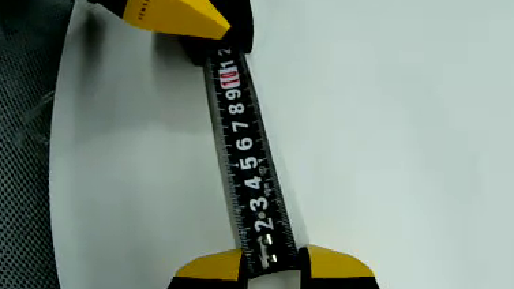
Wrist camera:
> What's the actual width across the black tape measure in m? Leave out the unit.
0.023
